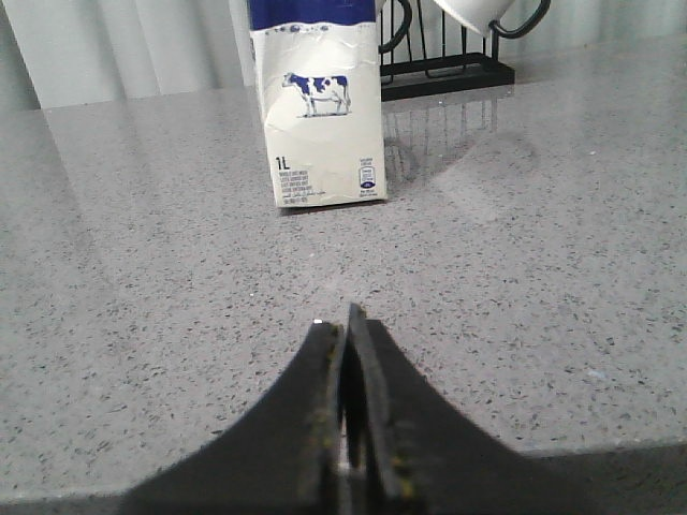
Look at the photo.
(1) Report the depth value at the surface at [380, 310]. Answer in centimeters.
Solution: 24 cm or so.
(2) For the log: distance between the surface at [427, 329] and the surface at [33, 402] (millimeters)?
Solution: I'd say 164 mm.
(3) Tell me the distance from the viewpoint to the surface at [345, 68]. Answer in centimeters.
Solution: 30 cm.
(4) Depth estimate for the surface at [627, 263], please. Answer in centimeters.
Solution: The surface at [627, 263] sits about 25 cm away.
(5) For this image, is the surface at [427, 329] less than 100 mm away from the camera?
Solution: Nope
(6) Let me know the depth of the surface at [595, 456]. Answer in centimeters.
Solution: Close to 16 cm.
